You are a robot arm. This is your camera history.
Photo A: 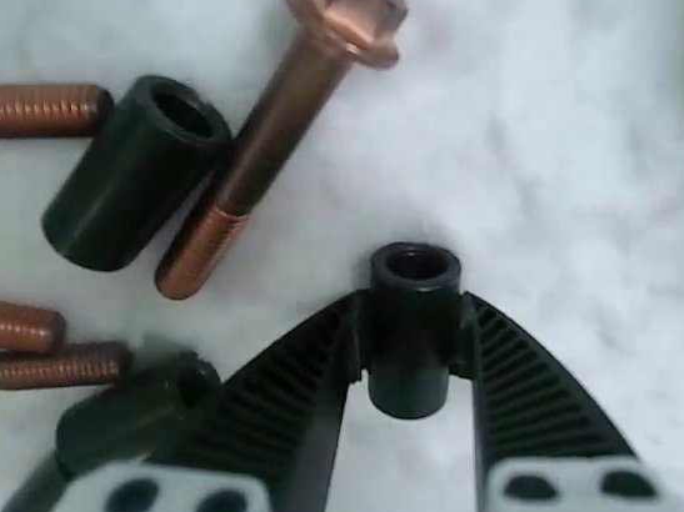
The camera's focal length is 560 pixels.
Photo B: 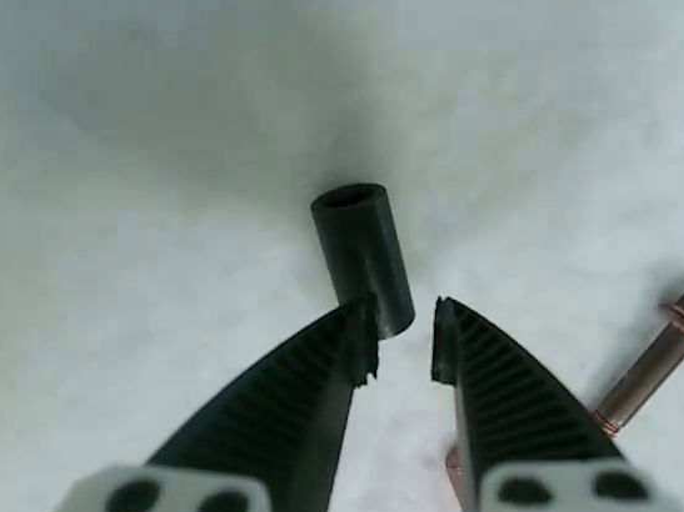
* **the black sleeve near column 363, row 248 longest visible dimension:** 0.038 meters
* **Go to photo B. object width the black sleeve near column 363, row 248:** 0.018 meters
